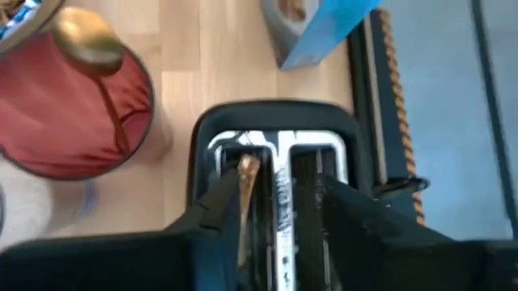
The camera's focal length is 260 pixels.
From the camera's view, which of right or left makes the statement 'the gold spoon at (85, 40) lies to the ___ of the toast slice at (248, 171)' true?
left
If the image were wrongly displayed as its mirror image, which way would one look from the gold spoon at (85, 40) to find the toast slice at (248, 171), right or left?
left
